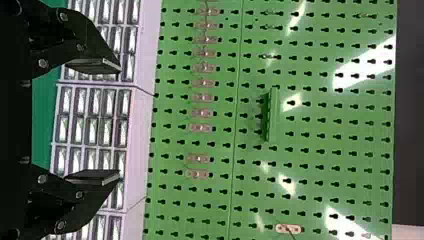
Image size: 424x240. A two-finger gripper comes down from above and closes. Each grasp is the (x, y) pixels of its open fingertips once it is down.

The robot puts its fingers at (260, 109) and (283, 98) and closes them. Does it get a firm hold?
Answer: Yes

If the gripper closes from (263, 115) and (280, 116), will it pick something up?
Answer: Yes

